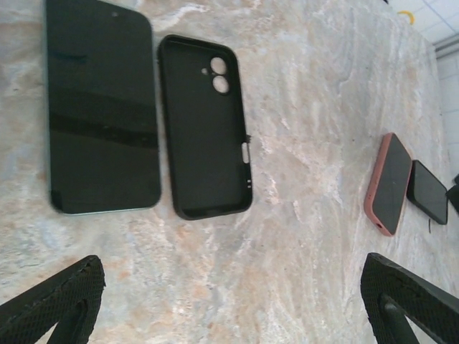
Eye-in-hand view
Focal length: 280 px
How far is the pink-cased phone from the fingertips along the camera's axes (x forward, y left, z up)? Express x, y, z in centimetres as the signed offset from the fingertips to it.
[30.5, -23.0, 1.9]
